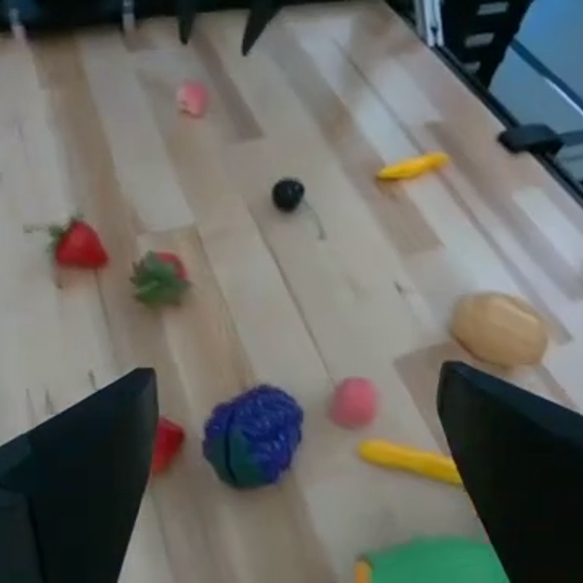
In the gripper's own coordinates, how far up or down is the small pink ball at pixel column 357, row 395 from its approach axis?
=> You'd move 0.099 meters down.
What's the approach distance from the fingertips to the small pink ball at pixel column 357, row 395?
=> Something like 0.165 meters.
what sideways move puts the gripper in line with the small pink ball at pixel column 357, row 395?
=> 0.051 meters to the right, roughly.
